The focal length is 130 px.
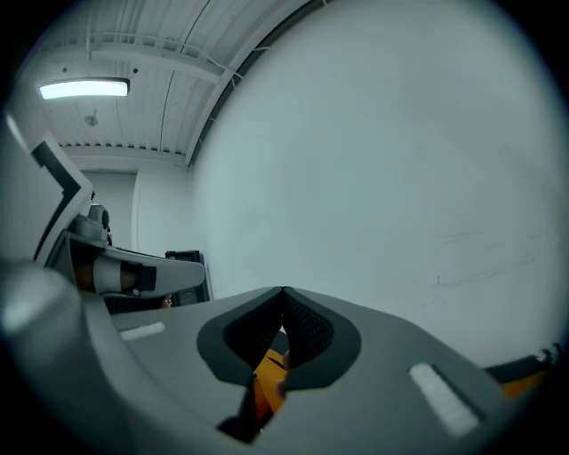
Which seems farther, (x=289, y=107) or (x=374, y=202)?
(x=289, y=107)

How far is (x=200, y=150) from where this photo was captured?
6.006ft

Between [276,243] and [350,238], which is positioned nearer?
[350,238]

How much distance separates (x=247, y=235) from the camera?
28.32 inches

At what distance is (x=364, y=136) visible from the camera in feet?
0.993

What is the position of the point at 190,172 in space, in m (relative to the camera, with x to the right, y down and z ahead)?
(-1.832, -1.004, 2.241)

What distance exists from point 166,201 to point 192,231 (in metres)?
0.738

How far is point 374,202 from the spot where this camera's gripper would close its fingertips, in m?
0.324

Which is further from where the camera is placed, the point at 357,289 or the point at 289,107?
the point at 289,107

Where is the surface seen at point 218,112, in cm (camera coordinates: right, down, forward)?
(-84.3, -143.4, 132.9)

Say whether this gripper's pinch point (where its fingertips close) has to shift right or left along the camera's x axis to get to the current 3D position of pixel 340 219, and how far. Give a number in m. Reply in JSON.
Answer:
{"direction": "right", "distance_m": 0.168}

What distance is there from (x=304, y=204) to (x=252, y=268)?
454 mm

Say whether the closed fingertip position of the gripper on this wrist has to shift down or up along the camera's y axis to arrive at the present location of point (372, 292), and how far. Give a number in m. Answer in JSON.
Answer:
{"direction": "down", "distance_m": 0.131}

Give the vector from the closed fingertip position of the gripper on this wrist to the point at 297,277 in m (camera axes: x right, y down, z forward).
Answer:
(0.057, 0.147, 0.371)

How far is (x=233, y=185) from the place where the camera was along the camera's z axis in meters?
0.856

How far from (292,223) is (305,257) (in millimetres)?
130

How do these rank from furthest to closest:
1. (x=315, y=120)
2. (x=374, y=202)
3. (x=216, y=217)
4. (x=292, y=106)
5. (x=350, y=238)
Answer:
(x=216, y=217) > (x=292, y=106) > (x=315, y=120) > (x=350, y=238) > (x=374, y=202)

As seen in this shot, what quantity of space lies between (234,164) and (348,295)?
0.965 meters

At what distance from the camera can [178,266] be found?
9.4 centimetres

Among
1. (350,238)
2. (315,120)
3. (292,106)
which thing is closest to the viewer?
(350,238)

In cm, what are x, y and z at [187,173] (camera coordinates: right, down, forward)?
(-188.7, -97.9, 220.2)

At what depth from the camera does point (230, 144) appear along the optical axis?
3.024 ft

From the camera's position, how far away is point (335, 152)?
36.8 cm

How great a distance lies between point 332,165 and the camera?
37.8cm

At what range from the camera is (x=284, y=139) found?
516mm

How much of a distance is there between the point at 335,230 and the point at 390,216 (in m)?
0.153

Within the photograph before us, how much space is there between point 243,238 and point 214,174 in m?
0.814
